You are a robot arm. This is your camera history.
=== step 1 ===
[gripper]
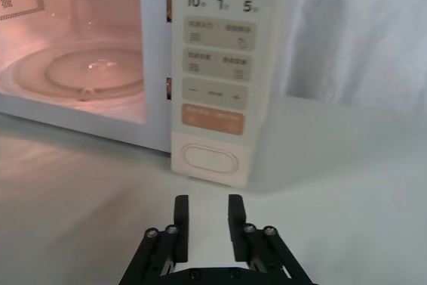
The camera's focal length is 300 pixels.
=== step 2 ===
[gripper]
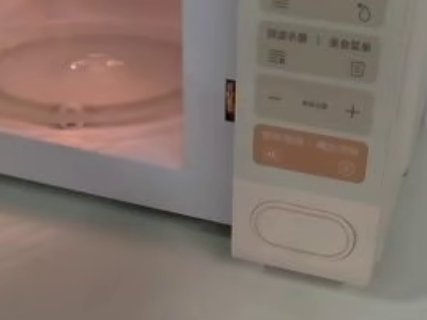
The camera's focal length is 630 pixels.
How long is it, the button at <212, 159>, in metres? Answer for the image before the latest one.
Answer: 0.056 m
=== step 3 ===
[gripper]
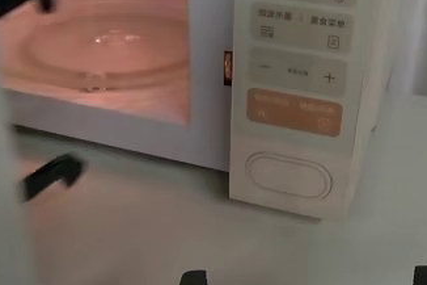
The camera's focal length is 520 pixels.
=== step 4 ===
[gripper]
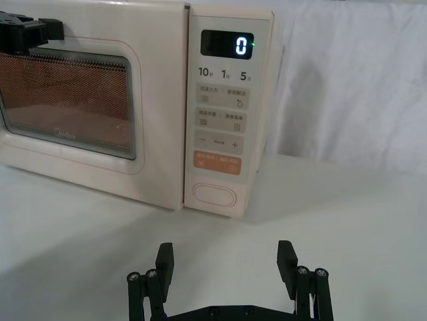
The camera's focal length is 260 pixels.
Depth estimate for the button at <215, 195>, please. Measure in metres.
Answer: 0.337 m
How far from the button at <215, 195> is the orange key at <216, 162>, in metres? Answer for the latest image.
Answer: 0.047 m
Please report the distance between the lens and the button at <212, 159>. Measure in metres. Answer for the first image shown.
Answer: 0.295 m
